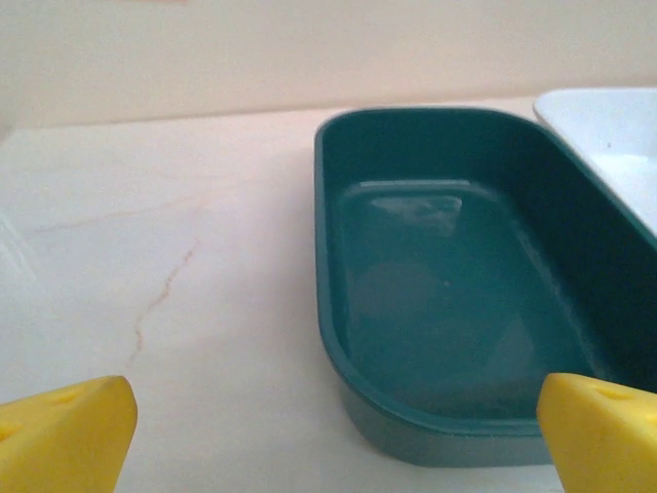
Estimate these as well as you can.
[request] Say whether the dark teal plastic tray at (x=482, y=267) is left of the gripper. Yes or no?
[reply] No.
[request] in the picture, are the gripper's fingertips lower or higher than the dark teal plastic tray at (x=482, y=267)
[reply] Lower.
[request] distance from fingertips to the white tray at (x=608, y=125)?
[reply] 38.3cm.
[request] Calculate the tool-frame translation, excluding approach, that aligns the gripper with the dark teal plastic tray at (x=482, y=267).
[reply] Right: 9.9cm, down: 5.6cm.
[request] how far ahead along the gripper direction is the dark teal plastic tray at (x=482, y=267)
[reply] 16.5cm.
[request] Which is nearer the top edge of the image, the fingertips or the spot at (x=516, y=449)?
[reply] The fingertips.
